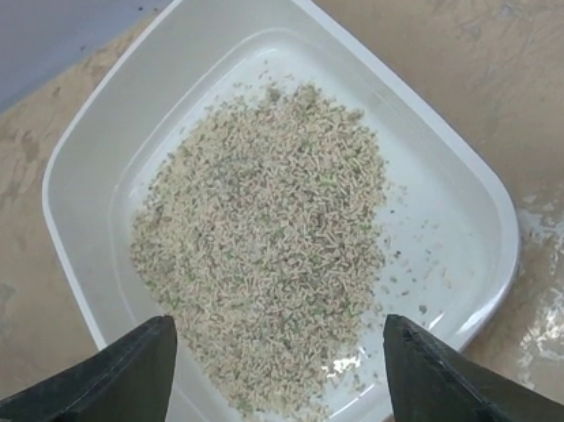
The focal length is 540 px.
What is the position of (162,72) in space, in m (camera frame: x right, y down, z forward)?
(-0.105, -0.121, 0.484)

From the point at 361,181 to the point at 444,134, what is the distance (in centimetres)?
10.8

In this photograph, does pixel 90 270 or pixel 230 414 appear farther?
pixel 90 270

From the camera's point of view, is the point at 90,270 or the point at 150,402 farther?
the point at 90,270

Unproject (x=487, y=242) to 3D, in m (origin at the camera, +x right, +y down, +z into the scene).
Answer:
(0.127, 0.020, 0.330)

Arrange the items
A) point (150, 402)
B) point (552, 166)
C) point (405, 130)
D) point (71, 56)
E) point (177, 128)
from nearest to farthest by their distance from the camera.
point (150, 402), point (552, 166), point (405, 130), point (177, 128), point (71, 56)

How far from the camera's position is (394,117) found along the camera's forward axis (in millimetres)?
377

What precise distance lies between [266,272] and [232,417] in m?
0.113

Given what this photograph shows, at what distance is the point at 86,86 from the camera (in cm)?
61.8

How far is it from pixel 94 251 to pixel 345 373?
9.46 inches

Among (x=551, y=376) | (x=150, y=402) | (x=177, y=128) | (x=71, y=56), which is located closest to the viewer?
(x=150, y=402)

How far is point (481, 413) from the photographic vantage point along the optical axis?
0.255 feet

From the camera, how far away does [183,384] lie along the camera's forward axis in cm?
40.0

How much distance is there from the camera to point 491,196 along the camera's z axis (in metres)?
0.278

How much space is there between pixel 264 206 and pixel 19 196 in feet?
1.165

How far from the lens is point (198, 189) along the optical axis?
0.474 m

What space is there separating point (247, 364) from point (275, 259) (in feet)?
0.275

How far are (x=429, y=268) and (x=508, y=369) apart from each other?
8.1cm

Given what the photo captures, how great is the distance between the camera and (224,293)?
42.7cm

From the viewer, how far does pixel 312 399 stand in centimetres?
37.3

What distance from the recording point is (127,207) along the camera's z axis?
0.517m

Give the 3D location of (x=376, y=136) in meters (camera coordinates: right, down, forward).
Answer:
(0.071, -0.055, 0.409)

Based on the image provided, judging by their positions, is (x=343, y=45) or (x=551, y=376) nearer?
(x=551, y=376)
